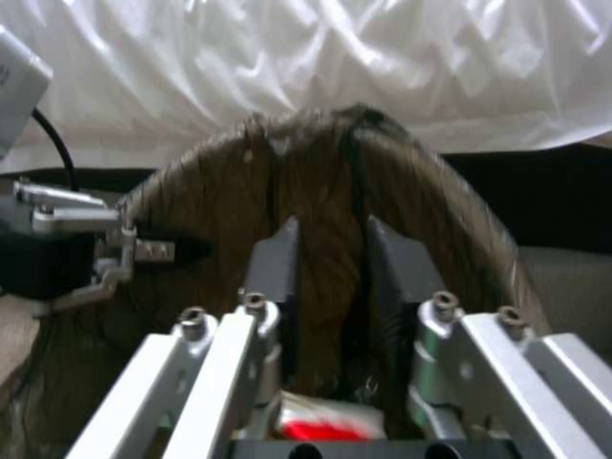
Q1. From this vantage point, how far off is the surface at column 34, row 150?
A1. 18 in

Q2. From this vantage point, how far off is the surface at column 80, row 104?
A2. 16 in

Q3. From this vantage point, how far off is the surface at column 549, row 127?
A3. 15 in

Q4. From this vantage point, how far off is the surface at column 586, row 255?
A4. 20 in

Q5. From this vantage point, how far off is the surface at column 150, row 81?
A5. 15 in

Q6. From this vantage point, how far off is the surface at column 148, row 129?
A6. 16 in

